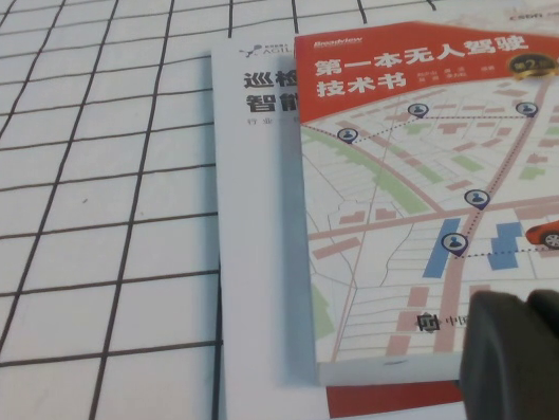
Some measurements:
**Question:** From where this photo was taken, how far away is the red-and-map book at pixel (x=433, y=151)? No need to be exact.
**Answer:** 33cm

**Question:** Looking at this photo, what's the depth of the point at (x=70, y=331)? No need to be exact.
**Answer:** 31cm

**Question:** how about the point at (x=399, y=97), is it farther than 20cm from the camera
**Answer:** yes

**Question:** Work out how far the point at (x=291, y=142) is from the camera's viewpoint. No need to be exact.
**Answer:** 37cm

